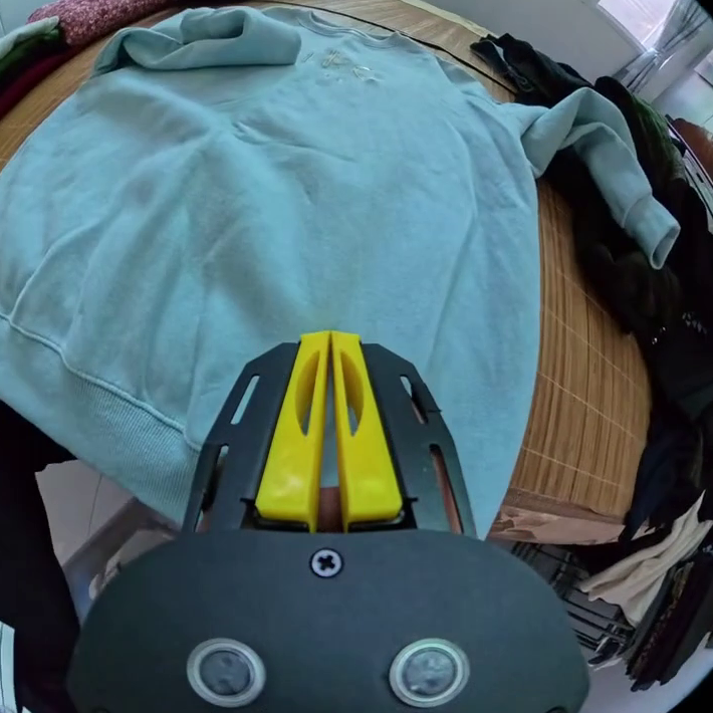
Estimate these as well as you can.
In camera coordinates, point (222, 121) has a depth of 21.3 centimetres.
The camera sees point (542, 322) at a depth of 28.0 centimetres.
Seen from the camera, of point (151, 180) and point (579, 426) the further one is point (579, 426).
A straight line from point (154, 152) to point (151, 180) would be 4.8 centimetres long.
The straight-line distance between point (542, 322) and point (575, 253) is 18.0 centimetres.
Of point (154, 152) and point (575, 253), the one farther from the camera is point (575, 253).
Seen from the camera, point (194, 222) lies at a depth of 18.5 centimetres.
